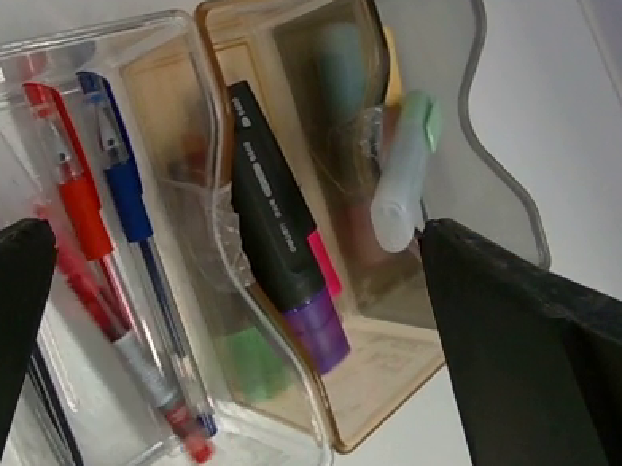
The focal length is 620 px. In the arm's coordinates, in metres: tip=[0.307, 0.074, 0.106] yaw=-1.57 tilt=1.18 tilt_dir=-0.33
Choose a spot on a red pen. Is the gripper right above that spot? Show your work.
Red pen: at (77, 190)
Spot straight below the gripper: (86, 244)
Offset right in the picture ≈ -0.005 m
Offset up in the picture ≈ 0.018 m
Picture right, in the arm's axes = (cos(yaw), sin(yaw)) = (cos(-1.57), sin(-1.57)) = (0.001, -1.000)
Picture up, in the arm's axes = (-sin(yaw), cos(yaw)) = (1.000, 0.001)
Move = offset right * picture right + offset up * picture up = -0.005 * (0.001, -1.000) + 0.018 * (1.000, 0.001) = (0.018, 0.005) m
Target = tip + move = (0.307, 0.074) + (0.018, 0.005) = (0.325, 0.079) m
Distance to move = sqrt(0.018^2 + 0.005^2) = 0.019 m
Lined up (within 0.02 m)? 0.019 < 0.02, so yes
